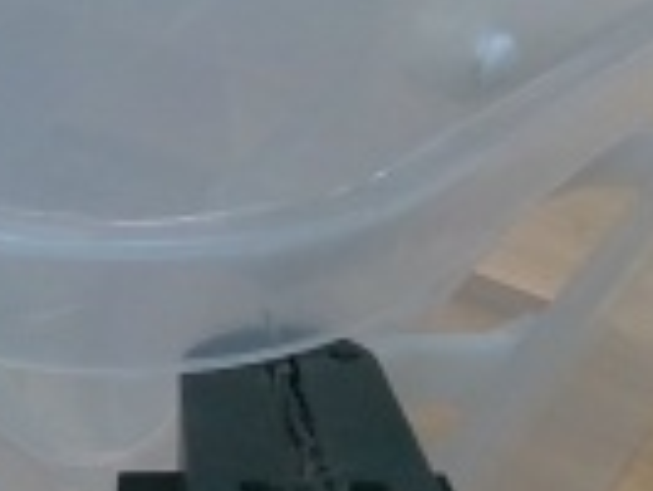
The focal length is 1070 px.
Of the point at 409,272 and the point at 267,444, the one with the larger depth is the point at 409,272.
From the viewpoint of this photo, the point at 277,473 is 3.4 inches away.
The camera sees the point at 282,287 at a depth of 4.2 inches.
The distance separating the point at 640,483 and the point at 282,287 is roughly 6.9 inches.
